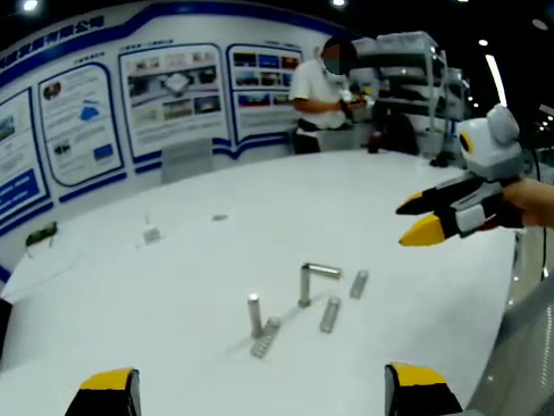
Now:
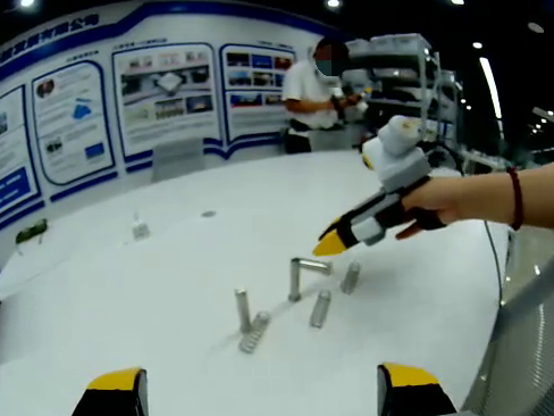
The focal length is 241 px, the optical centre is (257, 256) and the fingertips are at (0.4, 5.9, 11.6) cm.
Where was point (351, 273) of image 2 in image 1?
[359, 279]
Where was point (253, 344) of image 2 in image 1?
[264, 348]
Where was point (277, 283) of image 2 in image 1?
[287, 289]
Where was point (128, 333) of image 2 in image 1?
[138, 338]
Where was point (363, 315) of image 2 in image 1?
[372, 320]
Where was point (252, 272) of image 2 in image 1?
[261, 276]
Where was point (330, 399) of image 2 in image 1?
[338, 402]
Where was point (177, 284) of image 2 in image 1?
[188, 290]
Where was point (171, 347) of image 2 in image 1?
[183, 352]
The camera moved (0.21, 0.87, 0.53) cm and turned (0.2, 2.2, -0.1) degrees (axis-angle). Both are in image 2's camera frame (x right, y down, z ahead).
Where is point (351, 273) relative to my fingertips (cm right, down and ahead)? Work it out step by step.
In image 1: (359, 279)
Lens distortion: small
With the camera's turn undone = (359, 279) rotated by (-0.2, -2.2, 0.1) degrees = (348, 280)
Shift in y = 280 - 273 = 7 px, too small to triangulate
Depth by eye: about 32.5 cm
Right of the camera: about 13.3 cm
Down from the camera: about 2.4 cm
Offset = (right, down, depth) - fingertips = (13.3, 2.4, 32.5) - (0.4, 5.9, 11.6) = (12.9, -3.5, 20.9) cm
Between the fingers? no
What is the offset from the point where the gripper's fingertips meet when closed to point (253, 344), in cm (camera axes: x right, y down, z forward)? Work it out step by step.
In image 1: (264, 348)
Lens distortion: small
With the camera's turn undone = (264, 348) rotated by (-0.2, -2.2, 0.1) degrees = (255, 349)
Shift in y = 349 - 344 = 5 px, too small to triangulate
Depth by eye: about 24.5 cm
Right of the camera: about -0.5 cm
Down from the camera: about 9.3 cm
Offset = (right, down, depth) - fingertips = (-0.5, 9.3, 24.5) - (0.4, 5.9, 11.6) = (-0.9, 3.4, 12.9) cm
Between the fingers? no
